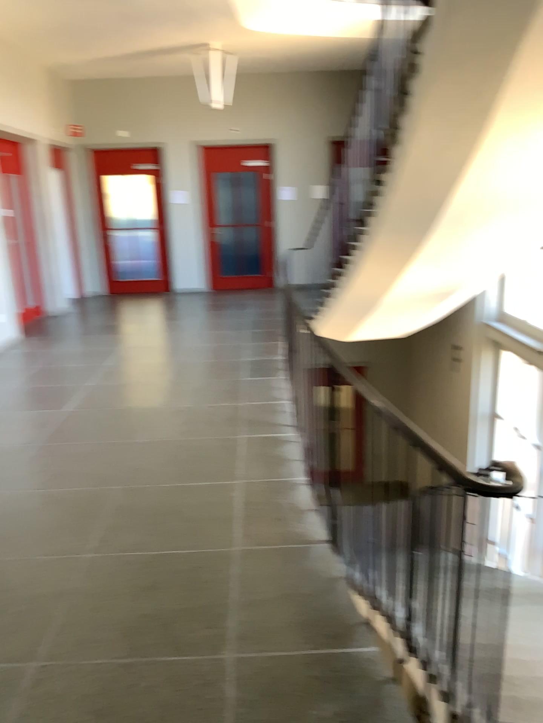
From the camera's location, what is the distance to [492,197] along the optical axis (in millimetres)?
4156

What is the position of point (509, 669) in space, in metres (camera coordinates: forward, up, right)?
(2.55, -1.34, 1.01)

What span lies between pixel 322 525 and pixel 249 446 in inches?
41.4

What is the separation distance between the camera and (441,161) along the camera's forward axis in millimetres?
3797

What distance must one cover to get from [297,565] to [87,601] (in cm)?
88

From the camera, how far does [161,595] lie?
8.08 feet

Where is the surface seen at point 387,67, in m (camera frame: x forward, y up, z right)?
(3.41, 1.62, 0.66)

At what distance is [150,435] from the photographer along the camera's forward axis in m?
4.14

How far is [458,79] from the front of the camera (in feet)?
10.3

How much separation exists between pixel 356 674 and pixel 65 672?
3.28ft

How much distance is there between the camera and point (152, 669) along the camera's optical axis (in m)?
2.08

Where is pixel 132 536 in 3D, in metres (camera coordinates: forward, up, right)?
(2.90, -0.88, -0.66)

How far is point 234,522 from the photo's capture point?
3.01 m

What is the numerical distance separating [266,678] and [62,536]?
4.41 feet

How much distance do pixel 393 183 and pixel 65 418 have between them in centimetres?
290

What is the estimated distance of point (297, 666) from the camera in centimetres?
207

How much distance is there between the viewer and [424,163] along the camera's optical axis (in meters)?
3.85

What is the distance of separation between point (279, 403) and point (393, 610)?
164 cm
